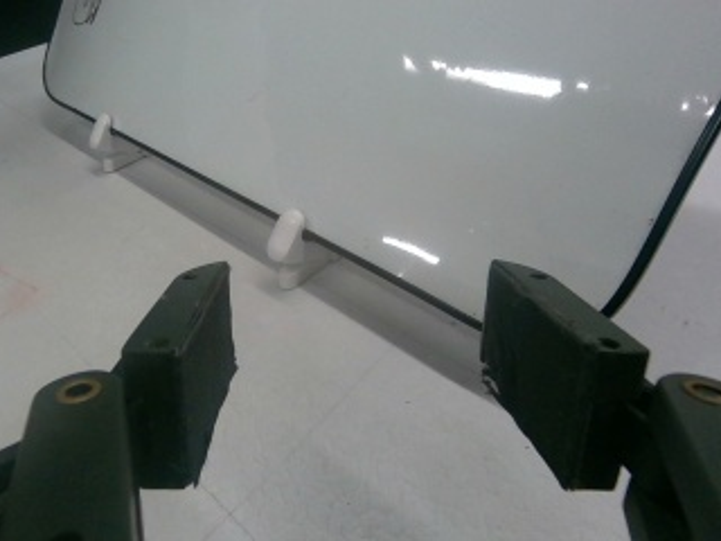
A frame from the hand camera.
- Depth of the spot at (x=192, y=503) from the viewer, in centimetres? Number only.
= 15.1
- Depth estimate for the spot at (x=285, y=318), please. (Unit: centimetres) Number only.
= 20.9
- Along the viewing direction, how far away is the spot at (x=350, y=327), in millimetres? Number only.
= 206
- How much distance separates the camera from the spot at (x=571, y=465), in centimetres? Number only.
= 7.8
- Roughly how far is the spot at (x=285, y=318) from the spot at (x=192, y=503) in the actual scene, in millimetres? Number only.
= 82
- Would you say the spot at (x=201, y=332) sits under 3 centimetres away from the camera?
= Nope
